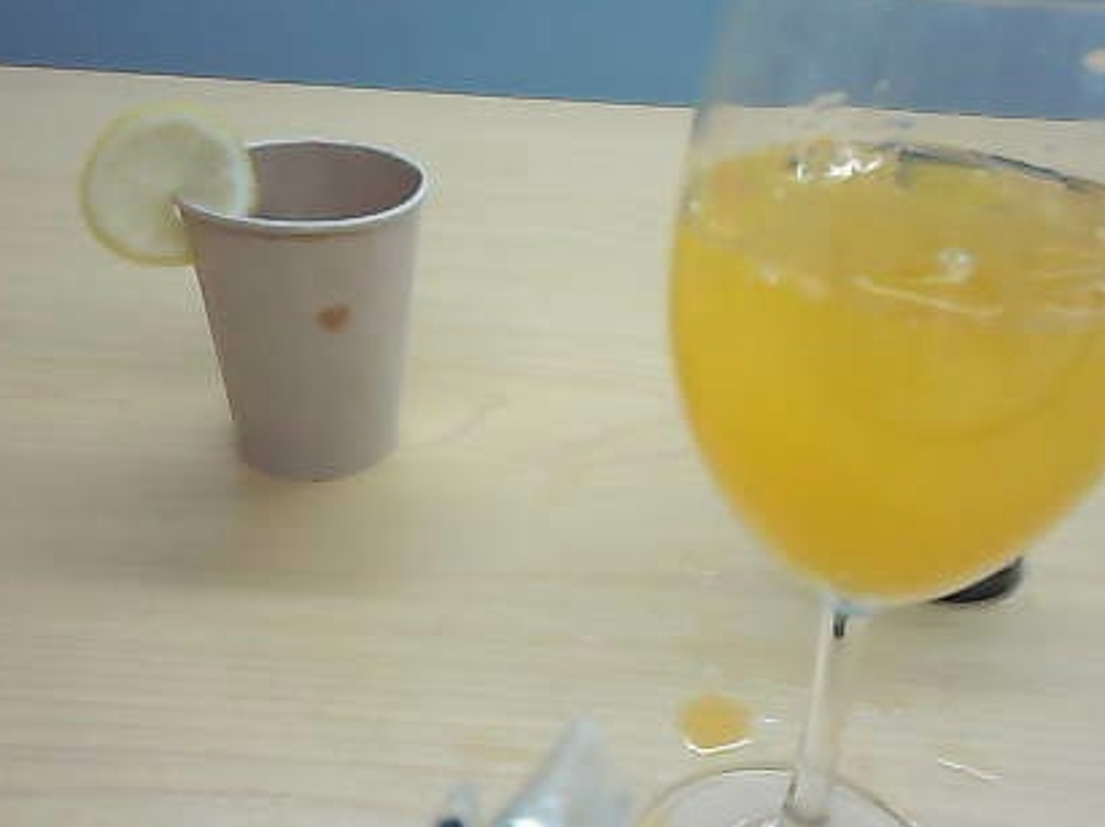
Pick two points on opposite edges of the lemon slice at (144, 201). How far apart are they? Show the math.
Physical size ~ 4.6 cm
Edges: (102, 245), (216, 130)
Size in the image = sqrt((216 - 102)**2 + (245 - 130)**2) = 162 px
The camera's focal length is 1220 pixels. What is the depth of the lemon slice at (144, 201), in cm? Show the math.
Depth = focal length * physical size / size in the image = 1220 * 4.6 / 162 = 34.6 cm
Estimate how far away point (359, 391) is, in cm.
38.8
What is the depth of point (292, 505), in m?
0.389
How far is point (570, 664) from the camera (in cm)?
33.2
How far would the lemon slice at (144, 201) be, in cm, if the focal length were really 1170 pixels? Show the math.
Depth = focal length * physical size / size in the image = 1170 * 4.6 / 162 = 33.2 cm
